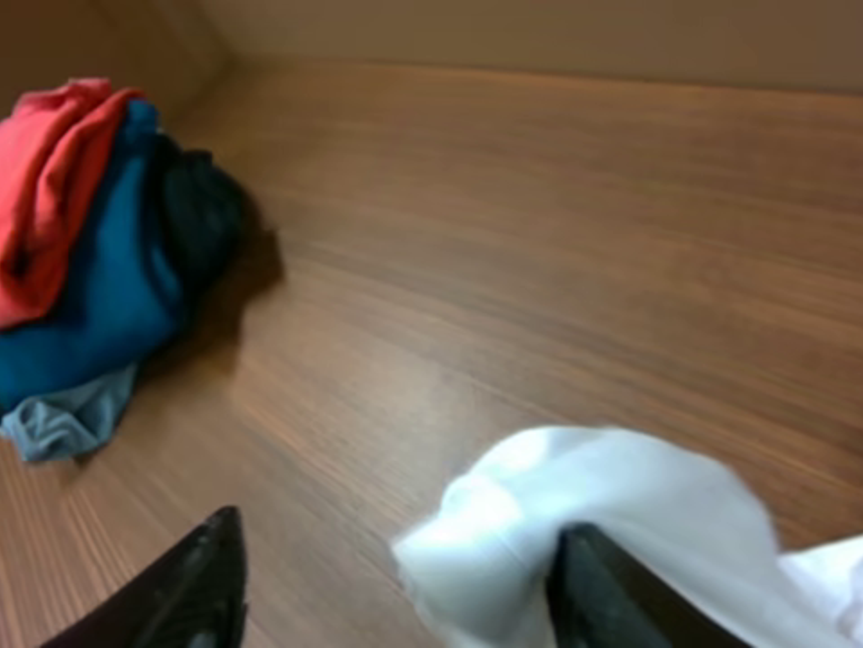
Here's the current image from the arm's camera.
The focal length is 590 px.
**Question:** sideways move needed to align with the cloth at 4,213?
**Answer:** 28.5 cm left

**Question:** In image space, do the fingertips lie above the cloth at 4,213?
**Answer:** no

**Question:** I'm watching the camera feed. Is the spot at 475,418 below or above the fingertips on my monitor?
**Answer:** above

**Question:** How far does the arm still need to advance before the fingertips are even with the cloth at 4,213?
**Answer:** 32.6 cm

